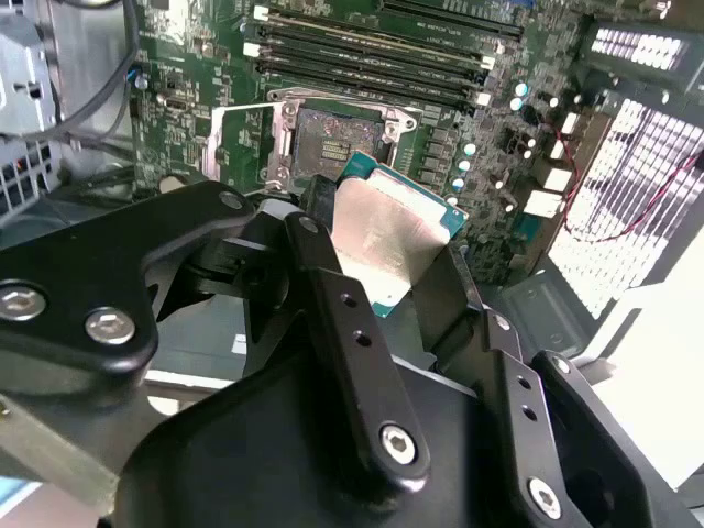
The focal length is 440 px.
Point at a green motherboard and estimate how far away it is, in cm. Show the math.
Pixel: (267, 92)
Endpoints: (136, 142), (543, 142)
Span in pixels = 543 - 136 = 407 px
Physical span ≈ 28.9 cm
Distance from the camera = focal length * physical span / span in pixels = 440 * 28.9 / 407 = 31.2 cm
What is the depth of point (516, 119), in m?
0.300
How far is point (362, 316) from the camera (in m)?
0.085
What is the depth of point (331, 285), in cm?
8.9
